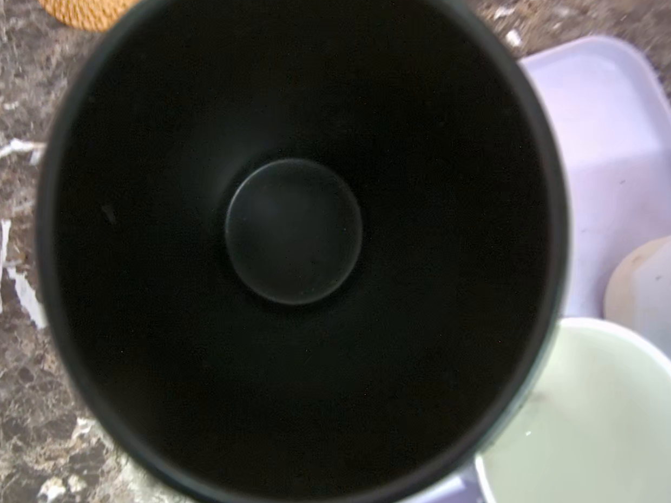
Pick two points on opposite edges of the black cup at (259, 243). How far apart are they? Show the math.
Real span ≈ 8.8 cm
Edge pixels: (37, 243), (567, 245)
Span in the image = √((567 − 37)² + (245 − 243)²) = 530 px
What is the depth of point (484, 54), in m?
0.06
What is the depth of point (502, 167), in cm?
7.0
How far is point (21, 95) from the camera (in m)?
0.25
